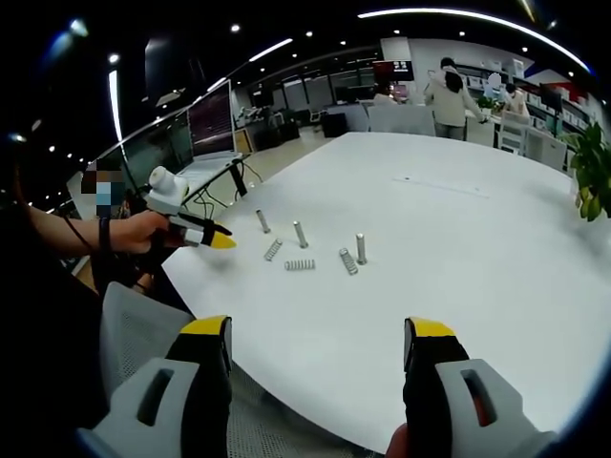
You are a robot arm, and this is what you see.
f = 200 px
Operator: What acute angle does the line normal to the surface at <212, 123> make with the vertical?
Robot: About 77°.
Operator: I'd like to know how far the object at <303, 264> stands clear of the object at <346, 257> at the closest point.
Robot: About 4.5 centimetres.
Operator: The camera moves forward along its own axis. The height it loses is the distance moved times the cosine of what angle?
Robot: About 54°.
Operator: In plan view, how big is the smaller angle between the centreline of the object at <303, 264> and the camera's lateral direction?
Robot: About 11°.
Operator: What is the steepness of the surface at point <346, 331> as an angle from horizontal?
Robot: About 0°.
